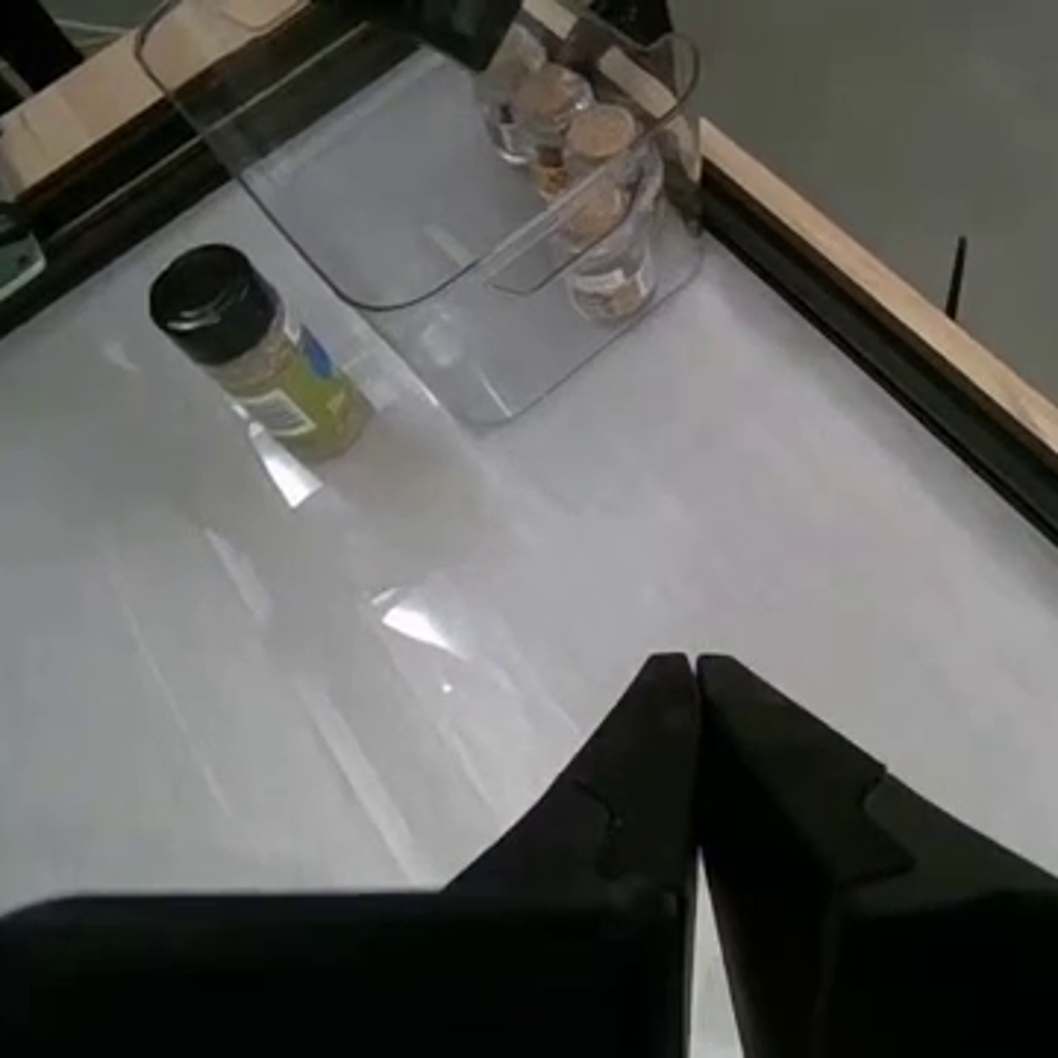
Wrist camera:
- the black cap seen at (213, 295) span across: 0.045 m
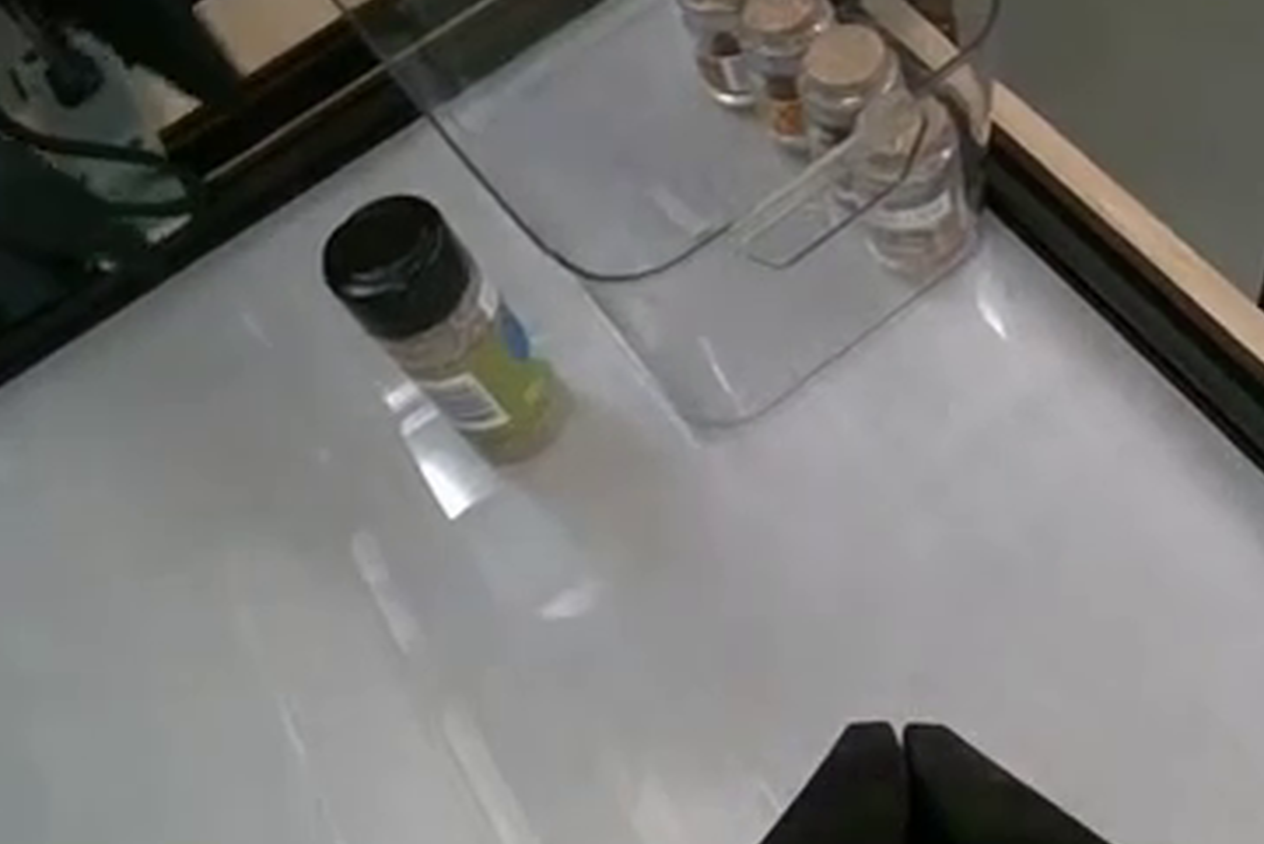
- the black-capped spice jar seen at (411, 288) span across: 0.043 m
